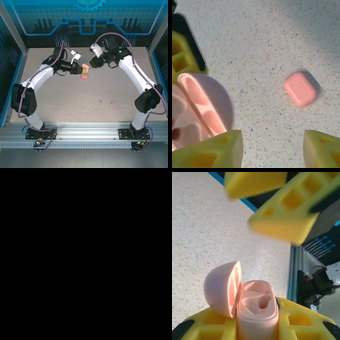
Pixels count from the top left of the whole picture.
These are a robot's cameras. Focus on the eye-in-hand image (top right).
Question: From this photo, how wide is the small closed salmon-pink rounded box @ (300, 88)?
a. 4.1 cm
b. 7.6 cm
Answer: a

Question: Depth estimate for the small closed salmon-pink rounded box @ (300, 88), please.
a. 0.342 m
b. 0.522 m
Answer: a

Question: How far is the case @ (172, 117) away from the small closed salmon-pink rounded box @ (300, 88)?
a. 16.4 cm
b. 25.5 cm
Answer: b

